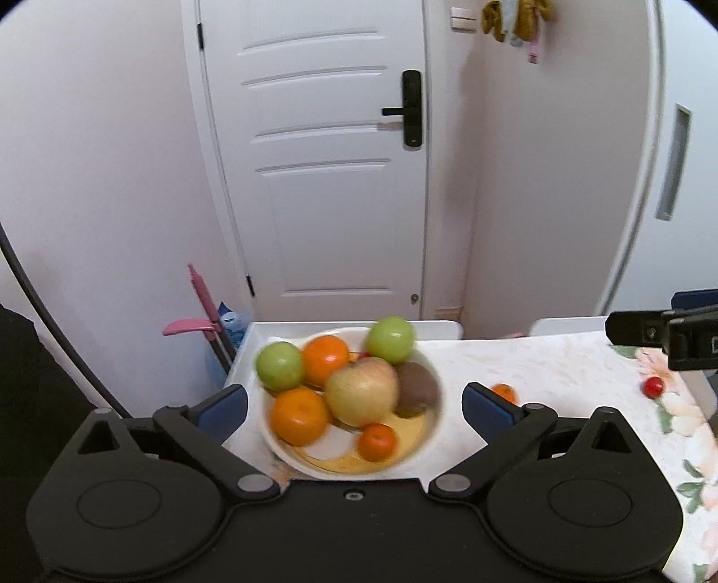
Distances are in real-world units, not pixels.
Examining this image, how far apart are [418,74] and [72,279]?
1.128 m

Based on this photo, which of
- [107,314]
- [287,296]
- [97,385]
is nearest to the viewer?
[97,385]

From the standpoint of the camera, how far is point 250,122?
1.015 metres

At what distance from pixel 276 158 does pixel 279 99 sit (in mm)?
223

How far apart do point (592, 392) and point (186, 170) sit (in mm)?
1233

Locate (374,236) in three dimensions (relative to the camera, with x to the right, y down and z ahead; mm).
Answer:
(75, -290, 1295)

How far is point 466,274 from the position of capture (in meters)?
1.387

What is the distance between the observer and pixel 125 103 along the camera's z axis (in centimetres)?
60.0

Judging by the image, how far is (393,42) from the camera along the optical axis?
2.707 feet

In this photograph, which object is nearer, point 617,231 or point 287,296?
point 617,231

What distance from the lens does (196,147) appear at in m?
1.020

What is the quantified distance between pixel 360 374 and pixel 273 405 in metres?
0.092

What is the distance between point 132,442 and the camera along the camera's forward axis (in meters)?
0.068

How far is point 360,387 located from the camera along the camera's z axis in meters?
0.297

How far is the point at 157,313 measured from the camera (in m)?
0.855

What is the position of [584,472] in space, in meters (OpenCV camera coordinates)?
(0.051, 0.036, 0.055)

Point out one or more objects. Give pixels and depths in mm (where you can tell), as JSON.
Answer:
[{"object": "floral cloth", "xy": [561, 372], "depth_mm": 373}, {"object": "small mandarin", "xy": [377, 441], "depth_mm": 293}, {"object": "brown kiwi", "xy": [417, 388], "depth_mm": 331}, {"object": "white door", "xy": [323, 179], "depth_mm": 1153}, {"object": "large yellow-red apple", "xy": [361, 397], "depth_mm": 295}, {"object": "loose mandarin", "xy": [505, 392]}]
